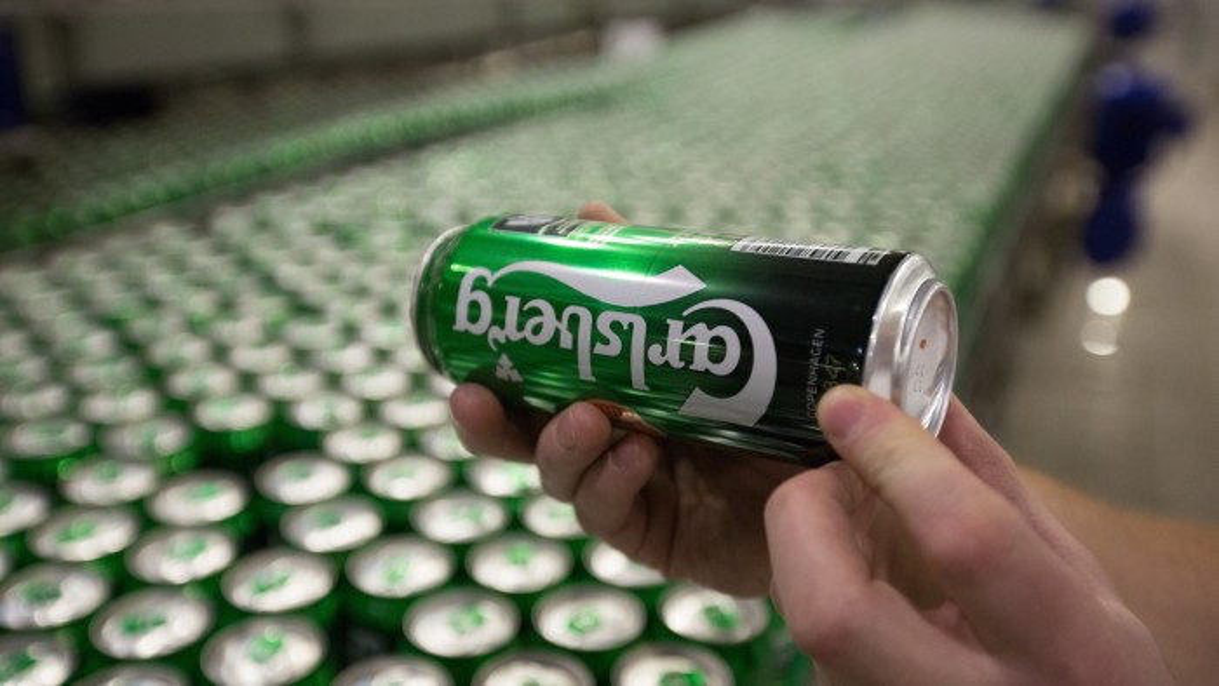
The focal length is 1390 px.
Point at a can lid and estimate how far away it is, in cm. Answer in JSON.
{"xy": [915, 343], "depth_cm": 43.4}
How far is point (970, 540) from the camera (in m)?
0.367
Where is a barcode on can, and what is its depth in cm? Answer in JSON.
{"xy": [810, 251], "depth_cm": 45.6}
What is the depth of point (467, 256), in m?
0.515
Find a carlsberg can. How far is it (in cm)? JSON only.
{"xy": [685, 326], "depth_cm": 46.0}
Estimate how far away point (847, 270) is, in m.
0.444
